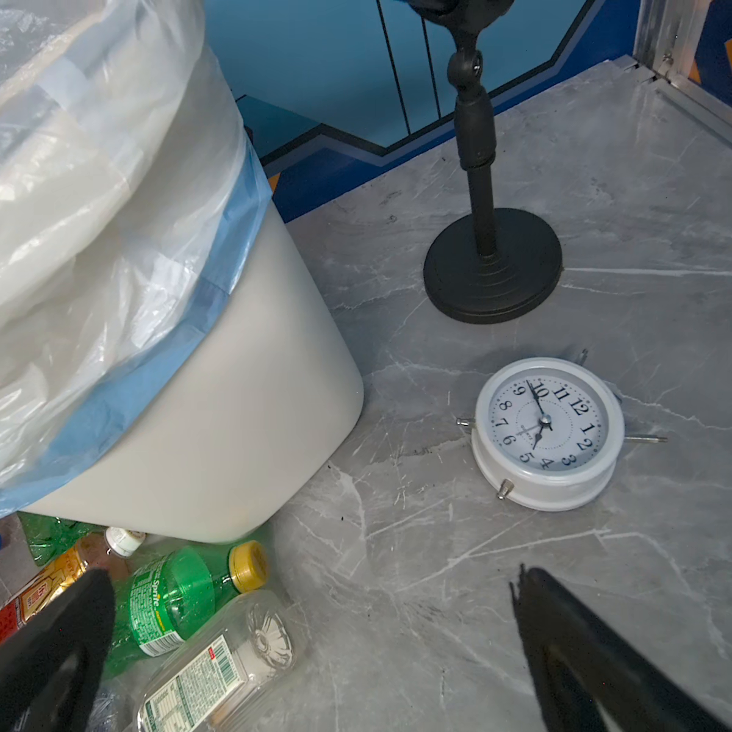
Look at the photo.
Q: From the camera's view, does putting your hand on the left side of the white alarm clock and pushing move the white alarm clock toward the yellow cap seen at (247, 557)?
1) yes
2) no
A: 2) no
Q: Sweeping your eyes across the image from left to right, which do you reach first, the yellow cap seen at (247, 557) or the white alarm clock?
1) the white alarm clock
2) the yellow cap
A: 2) the yellow cap
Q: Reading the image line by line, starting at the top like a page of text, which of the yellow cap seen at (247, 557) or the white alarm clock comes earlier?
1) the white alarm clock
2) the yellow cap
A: 1) the white alarm clock
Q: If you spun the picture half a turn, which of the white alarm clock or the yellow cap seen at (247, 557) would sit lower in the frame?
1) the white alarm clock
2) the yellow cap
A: 1) the white alarm clock
